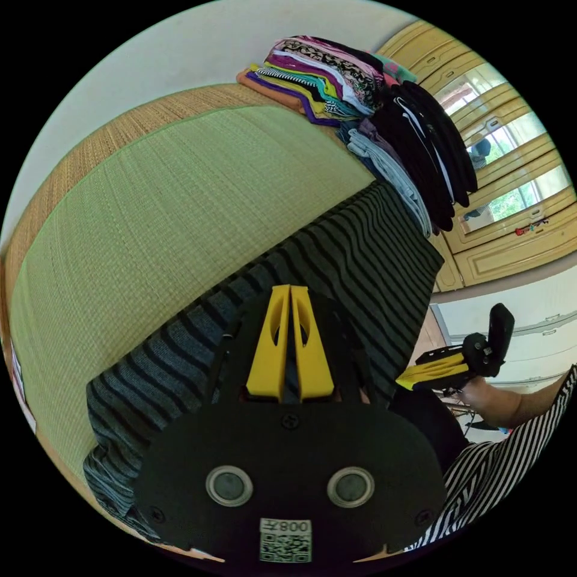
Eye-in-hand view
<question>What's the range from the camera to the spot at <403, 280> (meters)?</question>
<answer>Roughly 0.329 meters from the viewpoint.</answer>
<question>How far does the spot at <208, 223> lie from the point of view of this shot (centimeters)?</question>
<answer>I'd say 22.4 centimeters.</answer>
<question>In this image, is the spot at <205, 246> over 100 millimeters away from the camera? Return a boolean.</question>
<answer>True</answer>
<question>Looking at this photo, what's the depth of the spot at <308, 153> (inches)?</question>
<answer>The depth is 13.2 inches.</answer>
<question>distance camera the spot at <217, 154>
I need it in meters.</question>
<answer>I'd say 0.247 meters.</answer>
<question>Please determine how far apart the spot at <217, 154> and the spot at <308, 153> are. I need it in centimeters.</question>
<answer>I get 22.3 centimeters.</answer>
